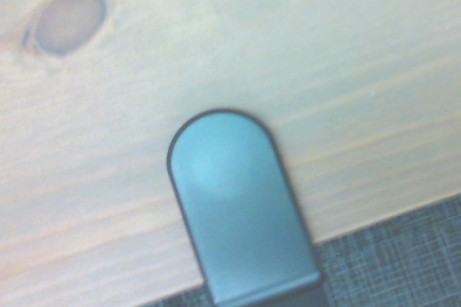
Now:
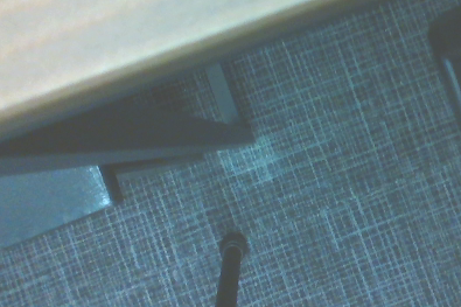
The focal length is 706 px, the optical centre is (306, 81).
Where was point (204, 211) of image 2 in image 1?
hidden
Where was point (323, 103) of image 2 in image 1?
hidden
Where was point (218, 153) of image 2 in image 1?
hidden
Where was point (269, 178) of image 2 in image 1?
hidden
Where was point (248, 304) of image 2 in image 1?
out of view
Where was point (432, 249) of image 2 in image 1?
out of view
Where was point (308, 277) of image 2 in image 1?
out of view
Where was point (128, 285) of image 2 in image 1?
out of view
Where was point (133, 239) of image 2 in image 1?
out of view
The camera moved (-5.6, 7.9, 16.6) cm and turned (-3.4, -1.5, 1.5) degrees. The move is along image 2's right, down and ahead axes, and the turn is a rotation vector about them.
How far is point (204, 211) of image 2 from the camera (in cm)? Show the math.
In image 1: hidden, so can't triangulate
Depth by eye ≈ 82.9 cm
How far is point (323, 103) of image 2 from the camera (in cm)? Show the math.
In image 1: hidden, so can't triangulate
Depth by eye ≈ 83.2 cm
